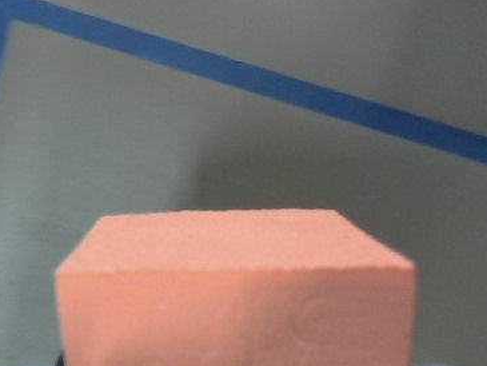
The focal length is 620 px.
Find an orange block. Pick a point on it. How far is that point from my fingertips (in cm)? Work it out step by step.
Where the fingertips would meet: pixel (222, 336), depth ~ 15.9 cm
Orange block: pixel (236, 341), depth ~ 9.8 cm
Forward = object depth - fingertip depth = 9.8 - 15.9 = -6.1 cm
Right of the fingertips ~ -0.2 cm
Down from the fingertips ~ -1.4 cm
Straight-line distance = sqrt(forward**2 + right**2 + down**2) = sqrt((-6.1)**2 + (-0.2)**2 + (-1.4)**2) = 6.3 cm
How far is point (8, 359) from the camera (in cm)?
24.9
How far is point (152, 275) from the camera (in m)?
0.10
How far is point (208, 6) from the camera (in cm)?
23.4
